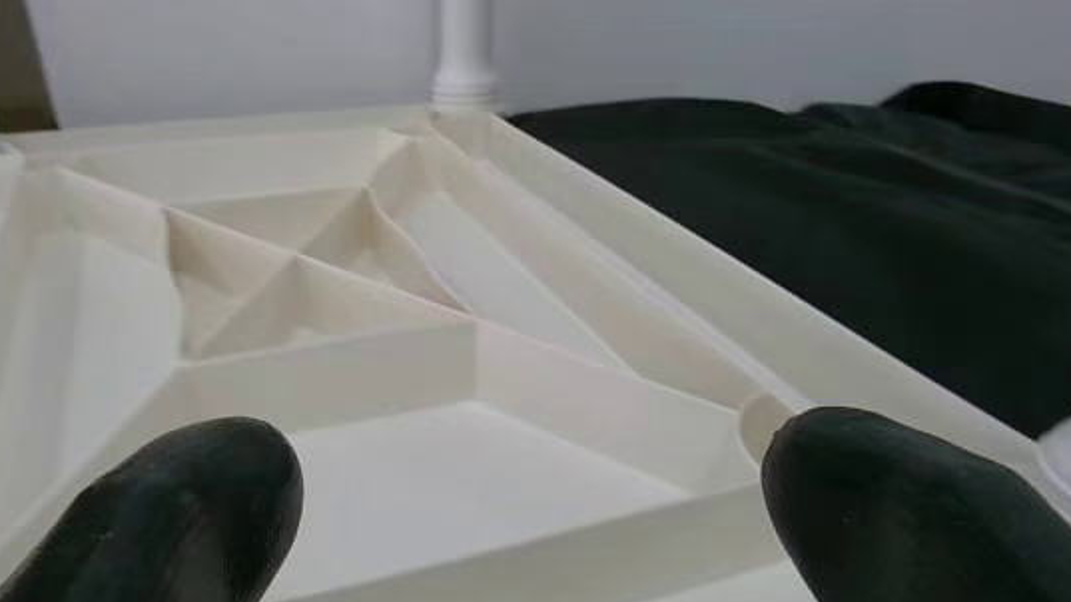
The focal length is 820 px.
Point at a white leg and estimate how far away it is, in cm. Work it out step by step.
Pixel: (467, 78)
Endpoints: (439, 15), (491, 15)
Apparent size = 491 - 439 = 52 px
Actual size ~ 3.2 cm
Depth = focal length * actual size / apparent size = 820 * 3.2 / 52 = 50.5 cm
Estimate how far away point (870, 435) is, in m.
0.084
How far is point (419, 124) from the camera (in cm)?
49.0
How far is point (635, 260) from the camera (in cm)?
32.0
